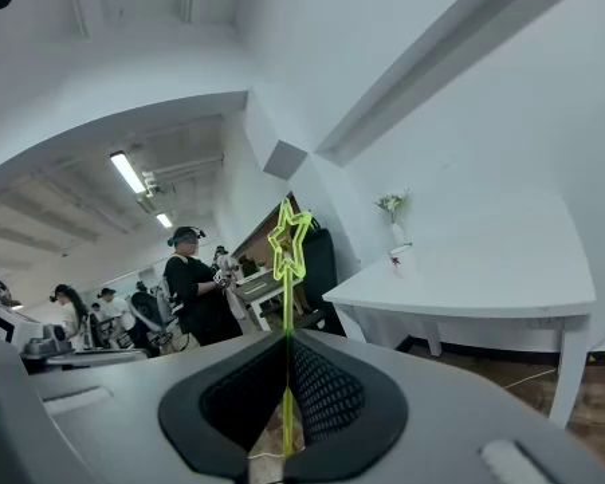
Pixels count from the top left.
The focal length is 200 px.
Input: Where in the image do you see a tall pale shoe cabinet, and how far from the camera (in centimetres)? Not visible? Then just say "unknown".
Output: unknown
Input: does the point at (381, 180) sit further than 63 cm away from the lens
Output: Yes.
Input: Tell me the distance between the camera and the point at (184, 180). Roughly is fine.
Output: 357 cm.
